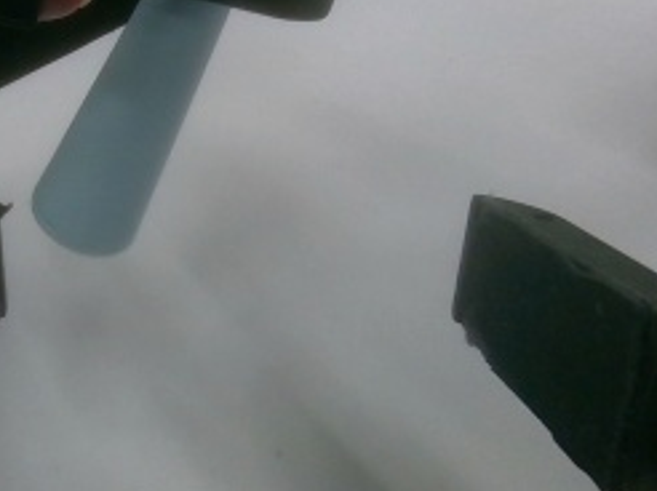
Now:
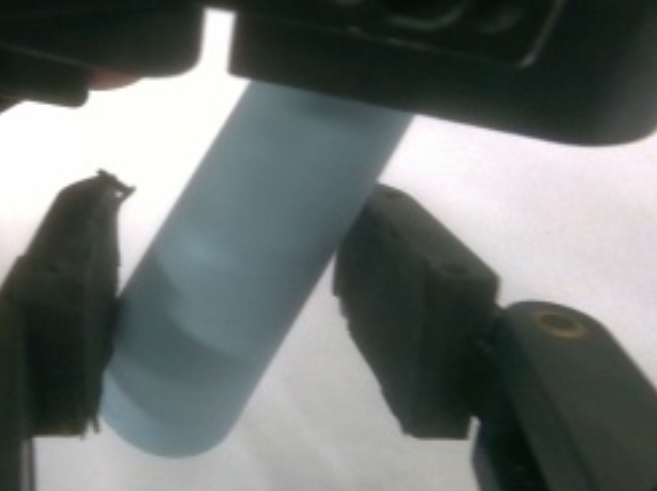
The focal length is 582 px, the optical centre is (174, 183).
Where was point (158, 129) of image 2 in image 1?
hidden
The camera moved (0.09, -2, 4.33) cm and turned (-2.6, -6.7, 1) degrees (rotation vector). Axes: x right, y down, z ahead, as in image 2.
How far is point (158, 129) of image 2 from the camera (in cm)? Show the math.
Match in image 1: hidden, so can't triangulate
Depth by eye: about 28.4 cm
